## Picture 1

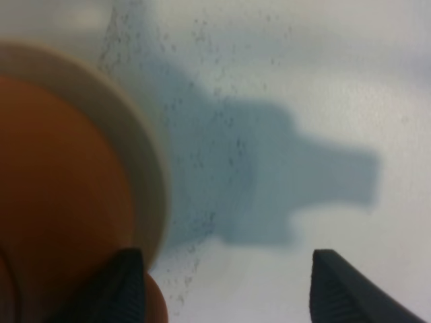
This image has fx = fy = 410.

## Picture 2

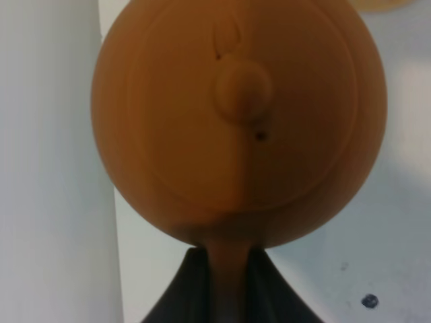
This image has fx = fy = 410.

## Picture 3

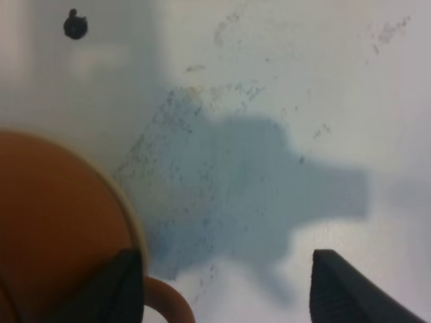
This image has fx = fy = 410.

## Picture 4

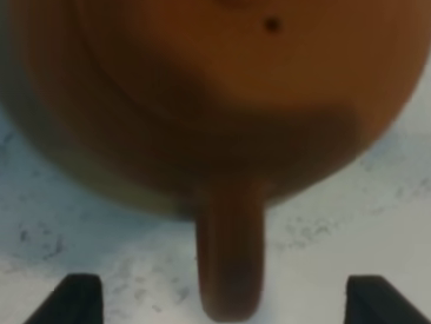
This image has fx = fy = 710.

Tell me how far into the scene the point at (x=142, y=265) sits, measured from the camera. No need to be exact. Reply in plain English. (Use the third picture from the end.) Roughly 35 cm from the viewpoint.
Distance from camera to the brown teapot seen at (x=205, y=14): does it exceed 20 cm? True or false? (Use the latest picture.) false
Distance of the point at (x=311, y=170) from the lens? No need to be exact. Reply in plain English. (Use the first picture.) Around 15 cm.
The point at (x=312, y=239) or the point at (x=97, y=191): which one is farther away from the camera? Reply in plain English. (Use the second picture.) The point at (x=97, y=191).
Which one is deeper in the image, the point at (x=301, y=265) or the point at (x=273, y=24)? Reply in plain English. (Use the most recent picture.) The point at (x=301, y=265) is further away.
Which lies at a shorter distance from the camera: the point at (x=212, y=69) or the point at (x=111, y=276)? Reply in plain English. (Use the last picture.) It's the point at (x=212, y=69).
